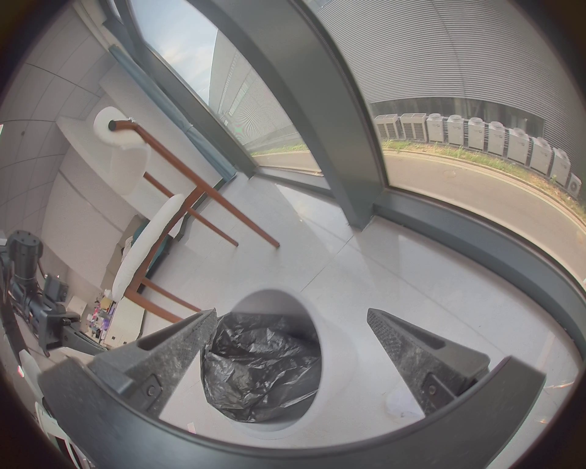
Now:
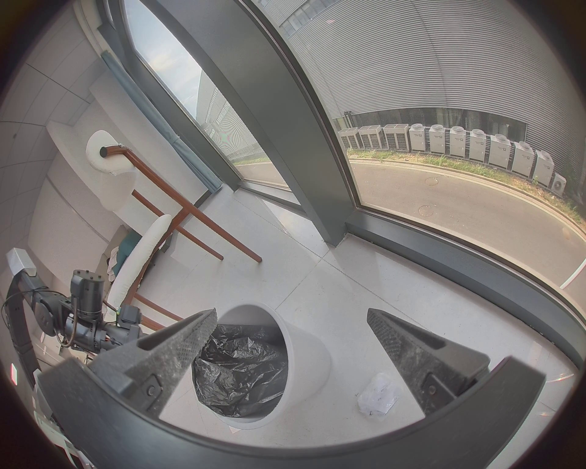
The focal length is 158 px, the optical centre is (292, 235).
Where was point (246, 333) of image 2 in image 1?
[264, 324]
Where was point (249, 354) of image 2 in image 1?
[268, 348]
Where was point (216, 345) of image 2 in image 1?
[230, 337]
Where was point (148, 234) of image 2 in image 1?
[158, 215]
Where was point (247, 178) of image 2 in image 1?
[263, 164]
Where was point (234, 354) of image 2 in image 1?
[251, 348]
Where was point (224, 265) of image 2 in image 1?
[238, 252]
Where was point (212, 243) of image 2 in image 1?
[226, 229]
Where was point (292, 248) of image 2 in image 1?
[313, 232]
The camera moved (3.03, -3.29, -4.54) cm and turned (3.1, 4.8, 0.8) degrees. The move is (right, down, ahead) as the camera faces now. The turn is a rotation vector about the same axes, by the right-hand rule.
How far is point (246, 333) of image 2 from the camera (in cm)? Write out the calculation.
Match in image 1: (264, 324)
Lens distortion: too large to triangulate
Depth ≈ 30.6 cm
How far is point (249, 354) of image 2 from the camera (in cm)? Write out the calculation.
Match in image 1: (268, 348)
Lens distortion: too large to triangulate
Depth ≈ 26.3 cm
